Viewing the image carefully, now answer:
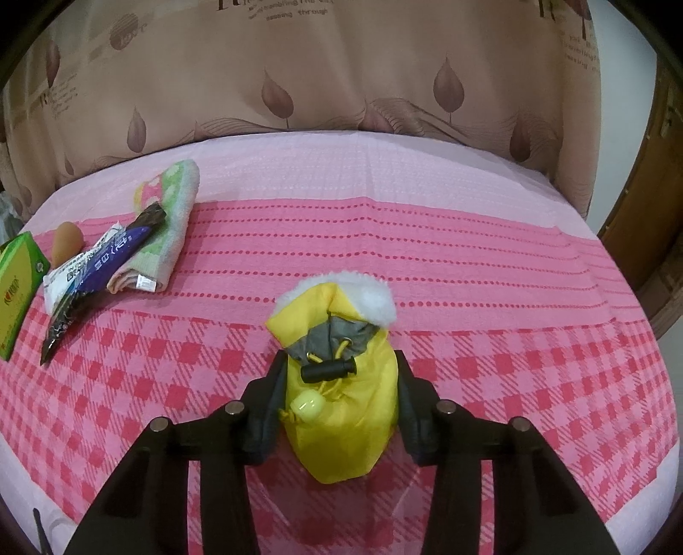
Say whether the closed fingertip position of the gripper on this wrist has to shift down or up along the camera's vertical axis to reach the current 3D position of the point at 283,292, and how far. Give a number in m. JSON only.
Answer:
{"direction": "up", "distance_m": 0.035}

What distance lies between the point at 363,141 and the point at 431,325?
11.31 inches

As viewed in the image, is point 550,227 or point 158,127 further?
point 158,127

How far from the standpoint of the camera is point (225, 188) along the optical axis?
9.39 inches

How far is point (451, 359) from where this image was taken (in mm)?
128

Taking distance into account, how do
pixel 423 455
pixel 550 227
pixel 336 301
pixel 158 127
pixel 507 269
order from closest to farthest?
pixel 423 455
pixel 336 301
pixel 507 269
pixel 550 227
pixel 158 127

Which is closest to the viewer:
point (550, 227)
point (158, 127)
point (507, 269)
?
point (507, 269)

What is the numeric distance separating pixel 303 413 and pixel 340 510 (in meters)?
0.051

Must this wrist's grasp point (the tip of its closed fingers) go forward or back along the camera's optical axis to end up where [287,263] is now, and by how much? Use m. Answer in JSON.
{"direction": "forward", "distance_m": 0.041}

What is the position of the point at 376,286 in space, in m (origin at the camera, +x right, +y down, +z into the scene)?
(0.014, -0.001, 0.102)

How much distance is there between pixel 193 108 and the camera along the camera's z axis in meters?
0.297

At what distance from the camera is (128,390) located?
10.4cm

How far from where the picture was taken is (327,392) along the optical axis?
8.7 cm

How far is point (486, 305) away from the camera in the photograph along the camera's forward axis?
5.98 inches

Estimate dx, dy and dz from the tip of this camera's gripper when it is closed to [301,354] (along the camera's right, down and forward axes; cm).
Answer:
(-1.6, -1.2, -3.4)

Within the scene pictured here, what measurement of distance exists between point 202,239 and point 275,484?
0.177m

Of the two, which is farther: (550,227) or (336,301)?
(550,227)

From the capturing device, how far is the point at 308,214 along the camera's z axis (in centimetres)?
20.7

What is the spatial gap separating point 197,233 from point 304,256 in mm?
98

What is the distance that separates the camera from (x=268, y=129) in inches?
13.83

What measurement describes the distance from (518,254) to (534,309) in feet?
0.197

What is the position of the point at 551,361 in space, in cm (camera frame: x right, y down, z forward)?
(13.5, 4.6, 12.4)

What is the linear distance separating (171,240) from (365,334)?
5.51 inches

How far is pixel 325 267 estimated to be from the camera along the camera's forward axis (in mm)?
169

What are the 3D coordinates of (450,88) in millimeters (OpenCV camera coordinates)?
(169, -308, 290)

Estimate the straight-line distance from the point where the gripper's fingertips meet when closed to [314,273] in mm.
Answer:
62

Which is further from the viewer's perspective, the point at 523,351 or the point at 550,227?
the point at 550,227
